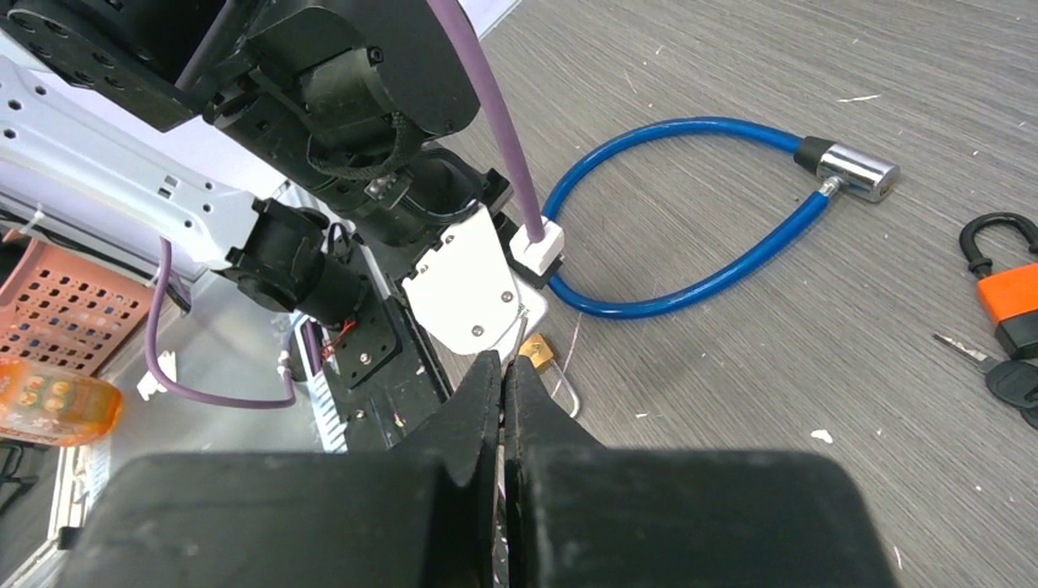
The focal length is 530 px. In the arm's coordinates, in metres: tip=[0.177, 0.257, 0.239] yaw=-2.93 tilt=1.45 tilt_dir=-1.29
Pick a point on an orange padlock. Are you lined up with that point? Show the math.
Orange padlock: at (1006, 288)
Going straight down, the gripper lands at: (692, 504)
Gap right in the picture: about 0.178 m
Gap up in the picture: about 0.081 m
Picture right, in the arm's axes = (cos(yaw), sin(yaw)) = (cos(-2.93), sin(-2.93)) = (-0.978, -0.210)
Picture up, in the arm's axes = (-sin(yaw), cos(yaw)) = (0.210, -0.978)
Move = gap right * picture right + gap up * picture up = 0.178 * (-0.978, -0.210) + 0.081 * (0.210, -0.978) = (-0.157, -0.117) m
New position = tip + move = (0.177, 0.257) + (-0.157, -0.117) = (0.020, 0.140) m
Distance to move = sqrt((-0.157)^2 + (-0.117)^2) = 0.196 m
Lined up (within 0.02 m)? 0.196 >= 0.02, so no
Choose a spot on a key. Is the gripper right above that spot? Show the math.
Key: at (1010, 376)
Going straight down, the gripper lands at: (692, 504)
Gap right in the picture: about 0.165 m
Gap up in the picture: about 0.041 m
Picture right, in the arm's axes = (cos(yaw), sin(yaw)) = (cos(-2.93), sin(-2.93)) = (-0.978, -0.210)
Picture up, in the arm's axes = (-sin(yaw), cos(yaw)) = (0.210, -0.978)
Move = gap right * picture right + gap up * picture up = 0.165 * (-0.978, -0.210) + 0.041 * (0.210, -0.978) = (-0.153, -0.075) m
New position = tip + move = (0.177, 0.257) + (-0.153, -0.075) = (0.024, 0.182) m
Distance to move = sqrt((-0.153)^2 + (-0.075)^2) = 0.170 m
Lined up (within 0.02 m)? 0.170 >= 0.02, so no
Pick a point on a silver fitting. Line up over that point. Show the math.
Silver fitting: at (870, 174)
Going straight down, the gripper lands at: (692, 504)
Gap right in the picture: about 0.146 m
Gap up in the picture: about 0.171 m
Picture right, in the arm's axes = (cos(yaw), sin(yaw)) = (cos(-2.93), sin(-2.93)) = (-0.978, -0.210)
Picture up, in the arm's axes = (-sin(yaw), cos(yaw)) = (0.210, -0.978)
Move = gap right * picture right + gap up * picture up = 0.146 * (-0.978, -0.210) + 0.171 * (0.210, -0.978) = (-0.107, -0.198) m
New position = tip + move = (0.177, 0.257) + (-0.107, -0.198) = (0.070, 0.059) m
Distance to move = sqrt((-0.107)^2 + (-0.198)^2) = 0.225 m
Lined up before moving (within 0.02 m)? 0.225 >= 0.02, so no
